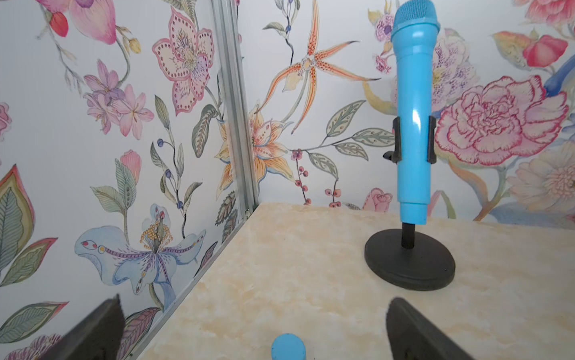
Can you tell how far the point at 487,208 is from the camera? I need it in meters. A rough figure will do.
0.51
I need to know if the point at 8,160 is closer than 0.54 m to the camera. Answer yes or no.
Yes.
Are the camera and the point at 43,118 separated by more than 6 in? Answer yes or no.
Yes.
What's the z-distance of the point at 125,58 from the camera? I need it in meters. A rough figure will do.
0.32
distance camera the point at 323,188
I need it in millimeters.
589
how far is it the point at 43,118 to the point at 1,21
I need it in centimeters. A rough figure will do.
8
